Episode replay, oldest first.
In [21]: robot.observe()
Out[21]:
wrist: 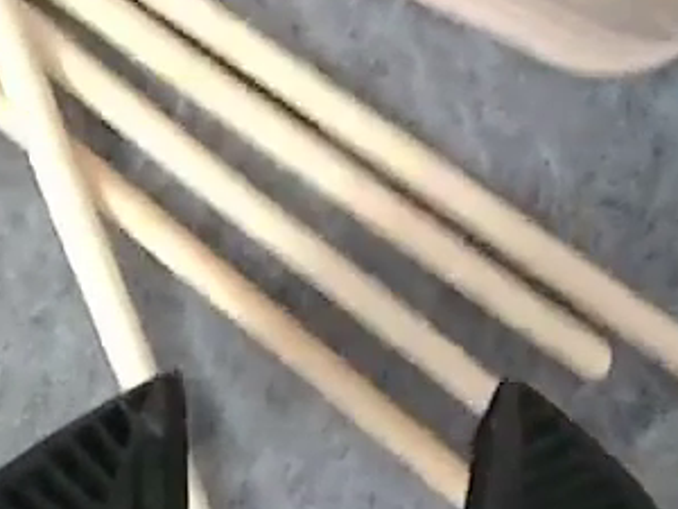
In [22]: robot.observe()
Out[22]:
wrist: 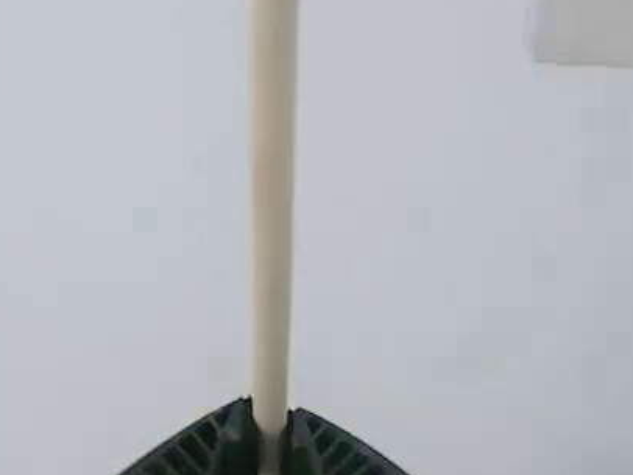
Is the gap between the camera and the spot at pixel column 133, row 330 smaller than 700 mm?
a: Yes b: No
a
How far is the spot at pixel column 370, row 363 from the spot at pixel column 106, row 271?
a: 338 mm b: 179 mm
b
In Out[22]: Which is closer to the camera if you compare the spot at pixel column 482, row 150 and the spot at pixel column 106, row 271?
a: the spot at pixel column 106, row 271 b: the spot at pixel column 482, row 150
b
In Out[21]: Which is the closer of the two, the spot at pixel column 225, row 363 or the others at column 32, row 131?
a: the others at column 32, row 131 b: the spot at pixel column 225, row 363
a
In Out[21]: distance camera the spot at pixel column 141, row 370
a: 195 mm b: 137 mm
b
